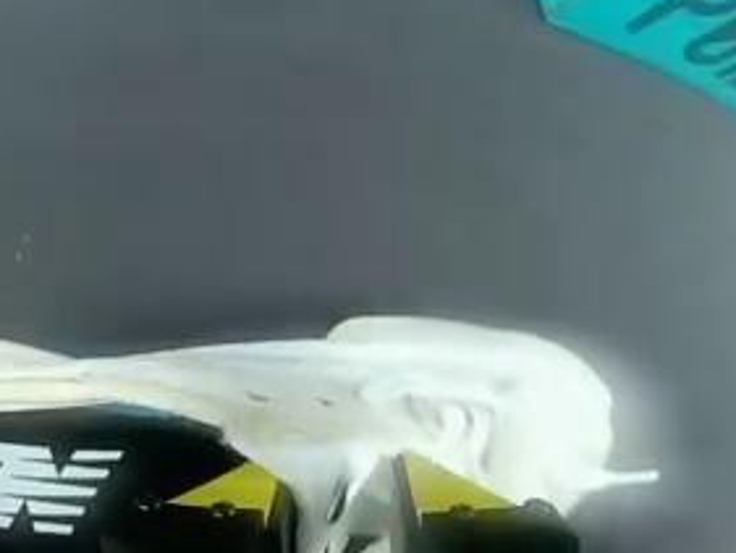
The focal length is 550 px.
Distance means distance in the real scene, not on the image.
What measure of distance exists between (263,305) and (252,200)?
0.041m

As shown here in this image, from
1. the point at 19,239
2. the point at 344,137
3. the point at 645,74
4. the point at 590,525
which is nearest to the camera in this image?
the point at 19,239

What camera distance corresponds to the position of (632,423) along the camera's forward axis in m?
0.292

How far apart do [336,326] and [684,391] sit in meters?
0.250

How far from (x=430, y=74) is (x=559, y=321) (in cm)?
14.1

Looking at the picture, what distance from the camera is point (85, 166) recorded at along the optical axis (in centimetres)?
18.7

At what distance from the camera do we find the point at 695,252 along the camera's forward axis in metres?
0.341

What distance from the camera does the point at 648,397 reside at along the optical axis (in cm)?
30.1

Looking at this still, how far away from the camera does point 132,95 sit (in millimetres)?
197

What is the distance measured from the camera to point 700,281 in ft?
1.118

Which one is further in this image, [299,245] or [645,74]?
[645,74]

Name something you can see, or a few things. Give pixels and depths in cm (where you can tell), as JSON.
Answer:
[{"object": "dark insole", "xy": [24, 483], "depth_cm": 13.4}, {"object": "white tongue", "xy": [347, 441]}]

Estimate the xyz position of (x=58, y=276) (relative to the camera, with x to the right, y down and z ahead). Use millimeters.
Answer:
(-112, 1, 178)

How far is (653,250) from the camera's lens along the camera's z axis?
0.318 m

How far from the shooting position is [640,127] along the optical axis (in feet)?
1.085

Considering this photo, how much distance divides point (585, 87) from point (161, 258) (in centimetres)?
26.5

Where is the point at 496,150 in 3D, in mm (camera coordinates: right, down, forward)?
(65, -63, 270)

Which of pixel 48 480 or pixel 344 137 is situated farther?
pixel 344 137
